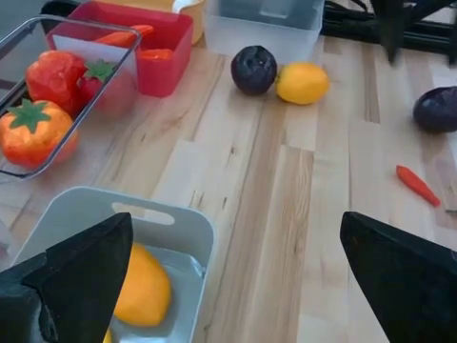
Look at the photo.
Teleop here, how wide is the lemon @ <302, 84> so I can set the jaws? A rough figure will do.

3in

